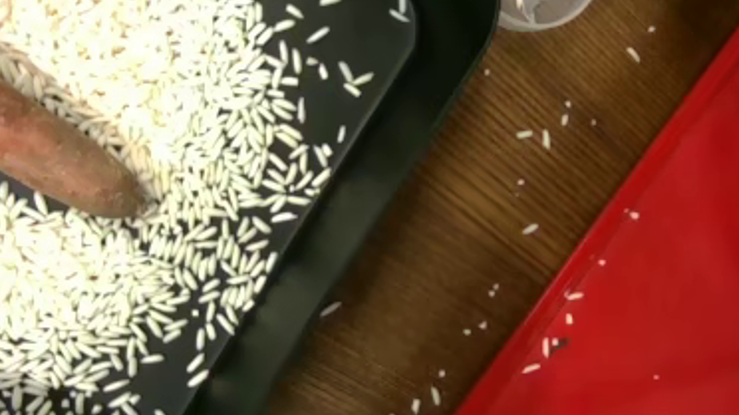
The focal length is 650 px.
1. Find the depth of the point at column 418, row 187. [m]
Roughly 0.200 metres.
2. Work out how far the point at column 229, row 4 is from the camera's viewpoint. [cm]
Roughly 18.4 centimetres.
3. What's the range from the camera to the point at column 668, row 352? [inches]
Roughly 8.5 inches.
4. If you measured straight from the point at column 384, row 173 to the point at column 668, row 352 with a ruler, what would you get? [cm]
Roughly 12.7 centimetres.
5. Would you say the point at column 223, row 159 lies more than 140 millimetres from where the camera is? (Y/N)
Y.
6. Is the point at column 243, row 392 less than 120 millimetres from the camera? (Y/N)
N.
